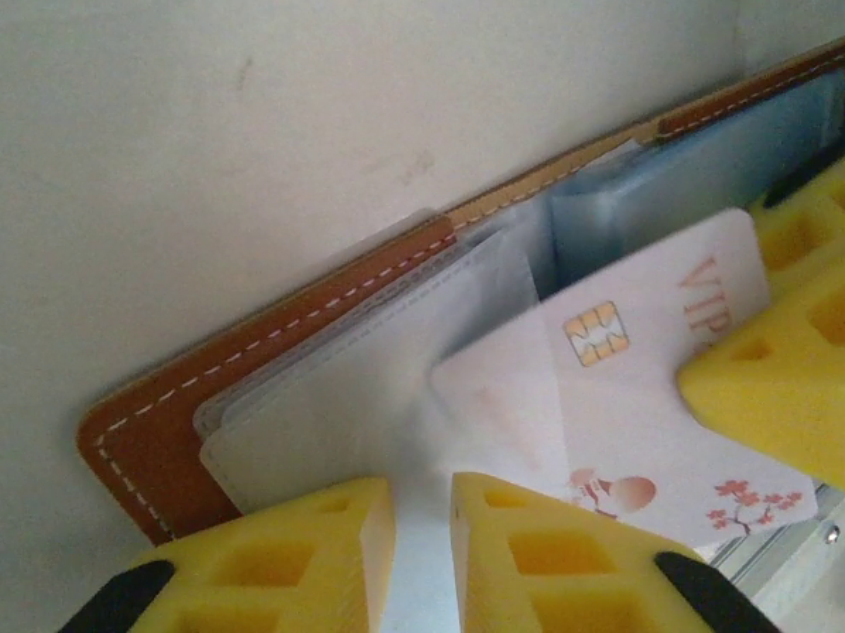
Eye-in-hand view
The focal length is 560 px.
Query: To list the wallet at (140, 441) ahead of the card at (649, 469) when naming things across the image from one edge to the other, which edge, right or left, do you begin at?
Result: left
Query: Which way should the wrist camera pan, left or right, to push the wallet at (140, 441) out of the image soonest?
Result: right
Query: Dragging both straight at the camera, does the wallet at (140, 441) reach it after the card at (649, 469)?
Result: no
